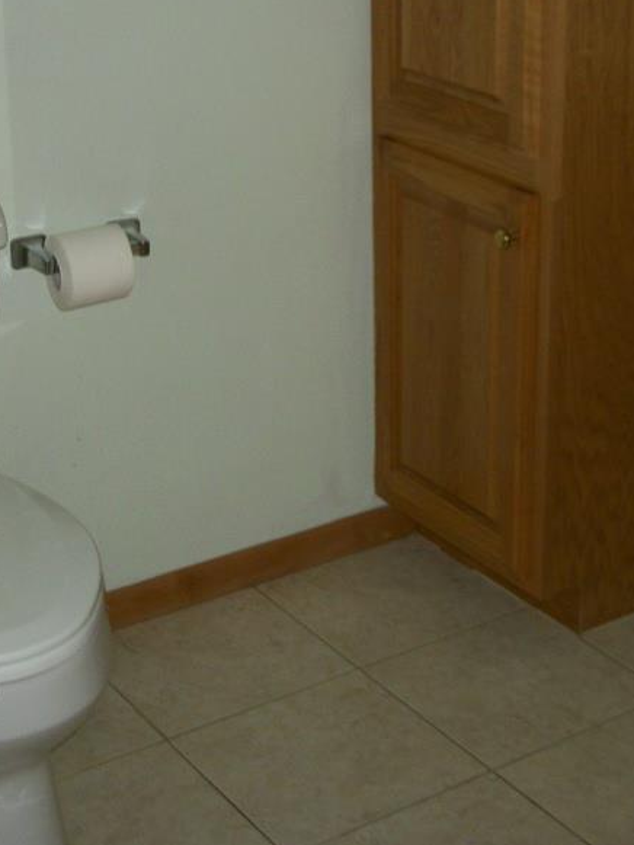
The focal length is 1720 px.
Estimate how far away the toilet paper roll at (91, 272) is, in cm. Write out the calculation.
Opposite edges: (47, 276), (136, 276)
True size ≈ 13.3 cm
Size in pixels = 136 - 47 = 89 px
Distance from the camera = focal length × true size / size in pixels = 1720 × 13.3 / 89 = 257.0 cm
